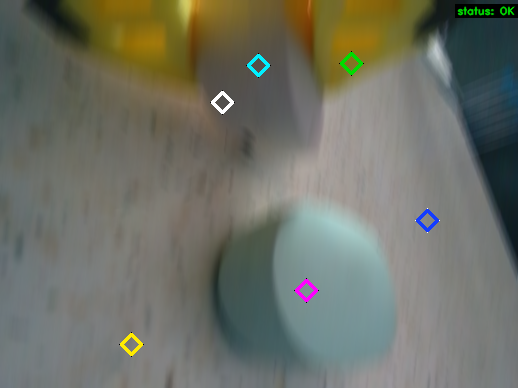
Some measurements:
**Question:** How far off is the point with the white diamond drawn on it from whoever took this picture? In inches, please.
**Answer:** 3.0

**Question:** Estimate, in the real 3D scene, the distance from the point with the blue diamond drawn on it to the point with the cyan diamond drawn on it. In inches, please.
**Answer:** 8.5

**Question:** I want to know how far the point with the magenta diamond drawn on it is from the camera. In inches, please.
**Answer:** 2.7

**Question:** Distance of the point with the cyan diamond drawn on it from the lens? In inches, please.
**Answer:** 2.6

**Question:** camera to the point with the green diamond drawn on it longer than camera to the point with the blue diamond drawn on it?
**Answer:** no

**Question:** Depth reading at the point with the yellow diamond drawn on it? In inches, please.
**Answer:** 2.6

